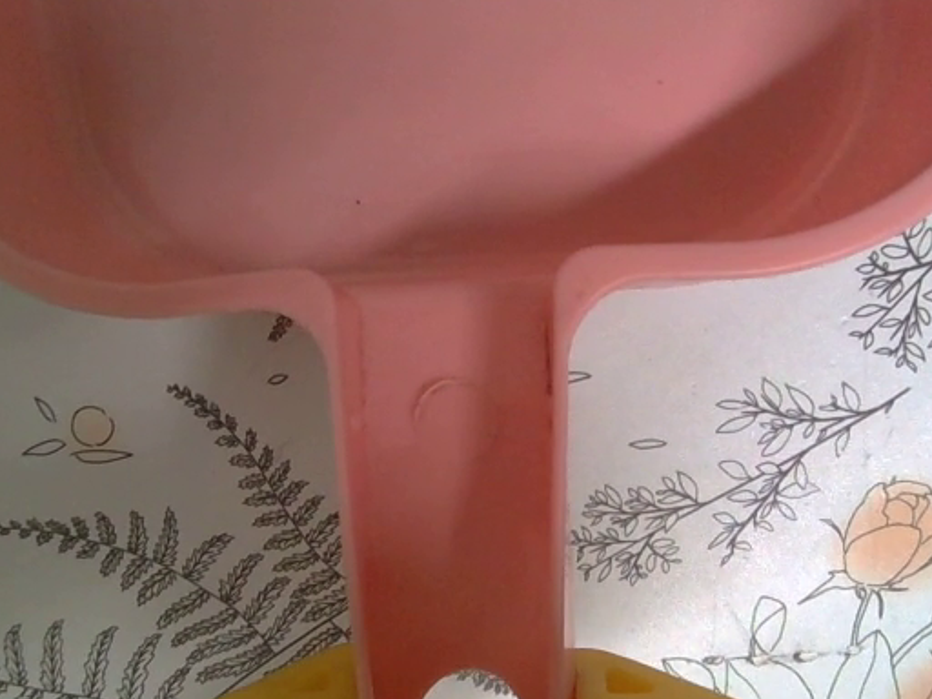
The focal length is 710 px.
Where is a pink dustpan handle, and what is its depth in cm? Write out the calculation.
Location: (448, 370)
Endpoints: (352, 572), (561, 566)
Span in pixels = √((561 − 352)² + (572 − 566)²) = 209 px
Actual span ≈ 2.3 cm
Distance = focal length × actual span ÷ span in pixels = 710 × 2.3 ÷ 209 = 7.8 cm
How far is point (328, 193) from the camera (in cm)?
10.8
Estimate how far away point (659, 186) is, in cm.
10.6
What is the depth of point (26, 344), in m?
0.119
